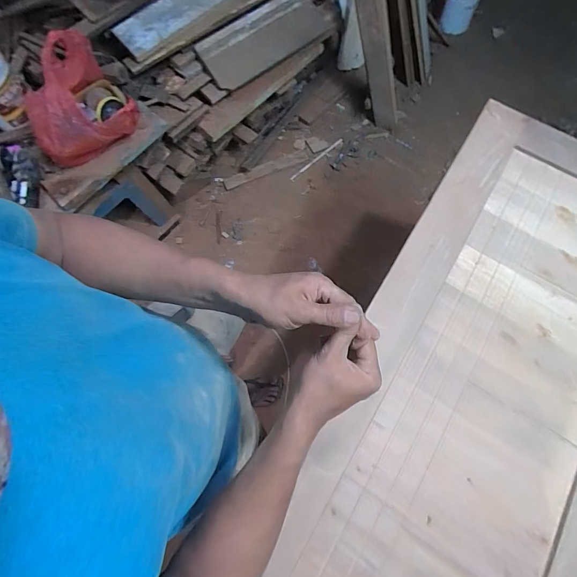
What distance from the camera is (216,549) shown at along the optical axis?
1.206 feet

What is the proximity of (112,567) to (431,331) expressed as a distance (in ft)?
2.103

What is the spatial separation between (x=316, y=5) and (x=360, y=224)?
951 mm

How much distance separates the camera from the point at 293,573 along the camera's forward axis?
0.586 metres

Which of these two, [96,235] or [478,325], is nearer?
[96,235]

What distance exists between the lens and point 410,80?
6.244 feet

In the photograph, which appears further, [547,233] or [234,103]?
[234,103]

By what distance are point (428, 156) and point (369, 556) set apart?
1.630 m

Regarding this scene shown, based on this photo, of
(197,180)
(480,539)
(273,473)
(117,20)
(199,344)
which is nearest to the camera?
(273,473)

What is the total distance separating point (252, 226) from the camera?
5.587 feet

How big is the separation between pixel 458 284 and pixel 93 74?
48.04 inches

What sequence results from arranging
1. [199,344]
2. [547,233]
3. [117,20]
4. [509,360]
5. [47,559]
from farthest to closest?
[117,20] → [547,233] → [509,360] → [199,344] → [47,559]

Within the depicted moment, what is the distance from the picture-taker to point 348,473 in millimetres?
633

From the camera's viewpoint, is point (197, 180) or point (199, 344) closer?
point (199, 344)

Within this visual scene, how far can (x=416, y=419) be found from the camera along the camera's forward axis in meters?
0.663

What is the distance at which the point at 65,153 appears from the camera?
1.126 metres

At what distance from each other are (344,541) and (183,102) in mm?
1462

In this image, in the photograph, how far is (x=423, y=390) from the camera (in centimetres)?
68.0

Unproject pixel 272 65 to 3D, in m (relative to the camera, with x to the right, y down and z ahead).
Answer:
(-0.065, -0.894, 1.433)

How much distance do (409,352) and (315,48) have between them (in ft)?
4.597

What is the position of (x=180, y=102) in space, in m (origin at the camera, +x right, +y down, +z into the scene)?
(-0.411, -0.710, 1.367)

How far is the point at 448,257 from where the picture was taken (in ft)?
2.514

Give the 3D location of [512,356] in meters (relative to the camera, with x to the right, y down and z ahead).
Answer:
(0.440, 0.133, 0.702)
